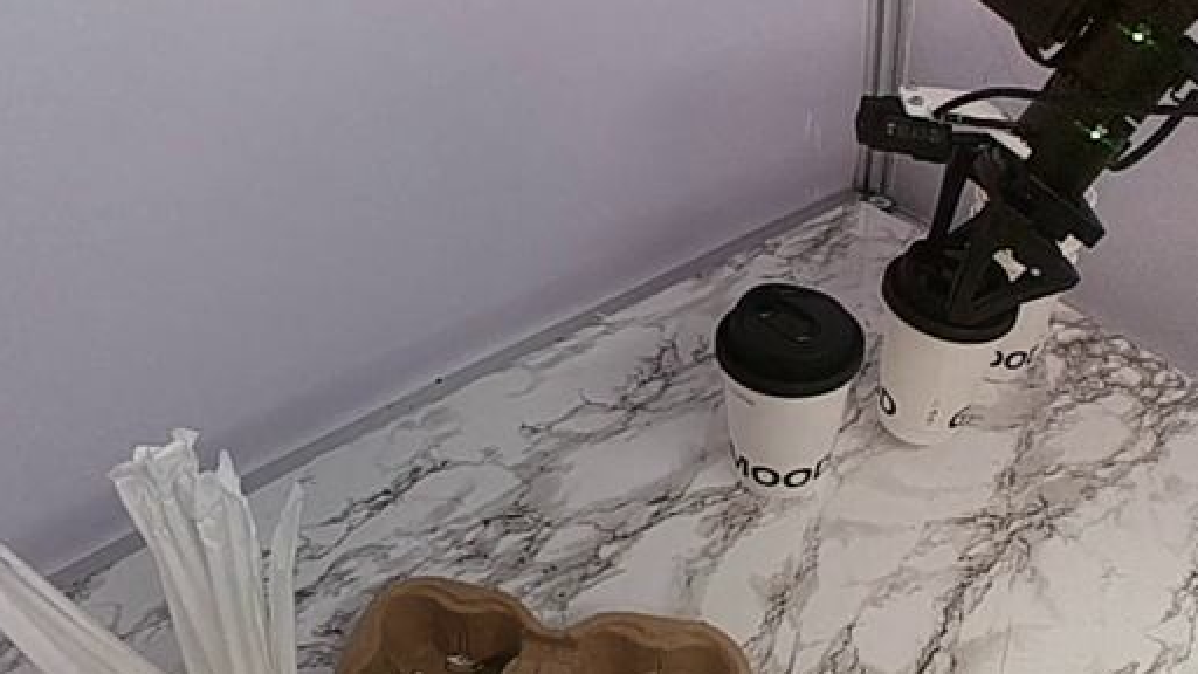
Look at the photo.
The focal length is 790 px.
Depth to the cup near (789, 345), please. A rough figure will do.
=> approx. 44 cm
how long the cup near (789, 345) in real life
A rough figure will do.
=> approx. 13 cm
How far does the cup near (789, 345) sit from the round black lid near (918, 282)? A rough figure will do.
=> approx. 10 cm
